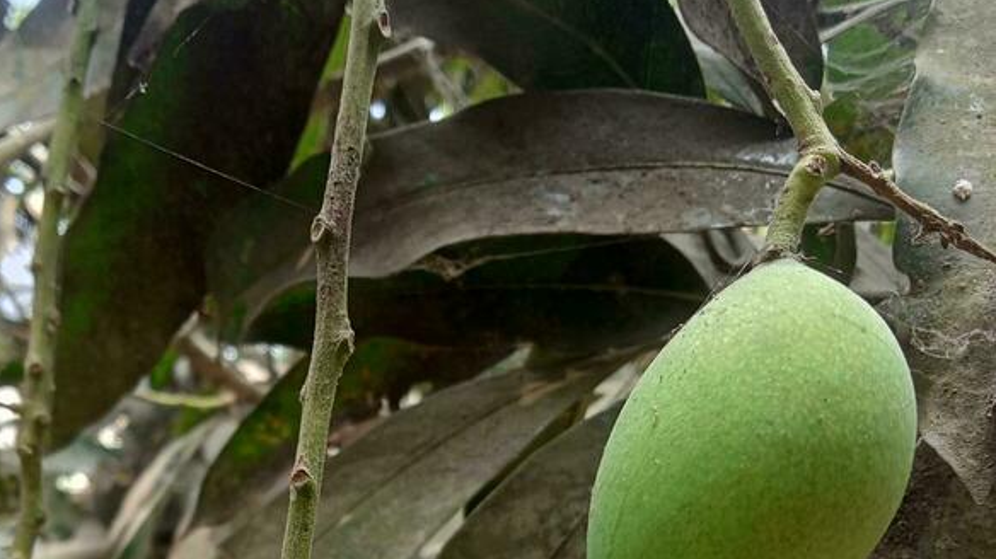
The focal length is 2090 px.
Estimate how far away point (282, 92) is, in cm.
61.0
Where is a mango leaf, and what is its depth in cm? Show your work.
Position in the image: (521, 186)
Endpoints: (208, 247), (884, 207)
Size in pixels = sqrt((884 - 208)^2 + (247 - 207)^2) = 677 px
Real size: about 18.0 cm
Depth = focal length * real size / size in pixels = 2090 * 18.0 / 677 = 55.6 cm
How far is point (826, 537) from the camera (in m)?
0.405
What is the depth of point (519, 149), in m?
0.561
